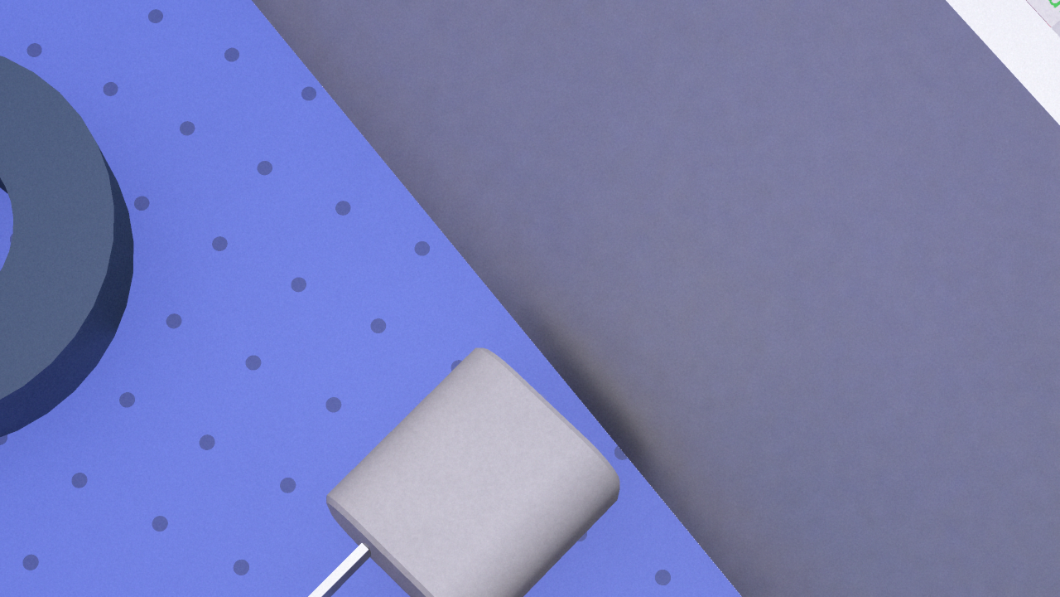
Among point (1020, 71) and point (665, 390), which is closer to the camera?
point (1020, 71)

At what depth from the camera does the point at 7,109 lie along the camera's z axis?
0.362 meters

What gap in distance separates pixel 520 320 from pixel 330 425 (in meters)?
0.036

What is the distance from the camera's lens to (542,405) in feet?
1.121

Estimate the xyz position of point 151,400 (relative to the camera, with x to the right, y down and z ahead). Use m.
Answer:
(-0.063, 0.017, 0.368)

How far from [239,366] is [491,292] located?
44 millimetres

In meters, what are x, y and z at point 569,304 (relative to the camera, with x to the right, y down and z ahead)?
(0.006, 0.001, 0.325)

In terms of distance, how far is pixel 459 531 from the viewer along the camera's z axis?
0.336m

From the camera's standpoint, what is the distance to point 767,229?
21.9 cm

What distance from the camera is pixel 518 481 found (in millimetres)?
338

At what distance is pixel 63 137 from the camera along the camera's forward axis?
1.184ft

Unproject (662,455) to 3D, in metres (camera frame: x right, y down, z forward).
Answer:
(0.020, 0.024, 0.340)

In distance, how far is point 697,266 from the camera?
0.821ft

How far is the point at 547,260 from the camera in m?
0.318

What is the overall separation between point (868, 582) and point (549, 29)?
86 mm

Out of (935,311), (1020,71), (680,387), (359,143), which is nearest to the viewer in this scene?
(1020,71)

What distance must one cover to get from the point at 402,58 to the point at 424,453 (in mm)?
63

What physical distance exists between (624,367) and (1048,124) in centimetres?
17.4

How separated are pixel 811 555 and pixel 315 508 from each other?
9.9 centimetres

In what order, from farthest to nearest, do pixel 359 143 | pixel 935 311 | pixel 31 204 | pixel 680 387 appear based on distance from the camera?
1. pixel 359 143
2. pixel 31 204
3. pixel 680 387
4. pixel 935 311

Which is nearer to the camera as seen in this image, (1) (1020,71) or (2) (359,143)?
(1) (1020,71)

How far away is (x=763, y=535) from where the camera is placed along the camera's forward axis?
315 millimetres
